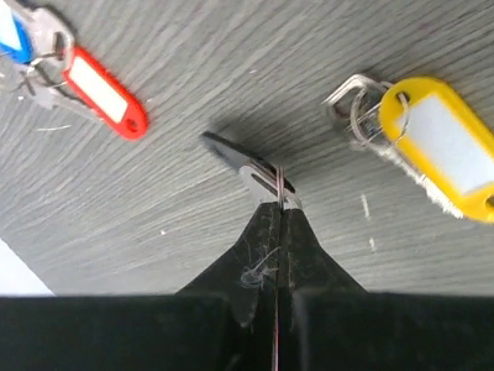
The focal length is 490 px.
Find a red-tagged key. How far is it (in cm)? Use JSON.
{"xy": [99, 89], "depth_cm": 19.9}
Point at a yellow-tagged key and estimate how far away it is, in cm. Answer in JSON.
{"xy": [436, 132], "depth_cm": 12.4}
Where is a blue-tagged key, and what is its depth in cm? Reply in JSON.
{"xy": [8, 31], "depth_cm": 21.2}
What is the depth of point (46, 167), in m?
0.288
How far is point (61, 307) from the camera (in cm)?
3.4
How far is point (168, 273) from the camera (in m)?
0.283
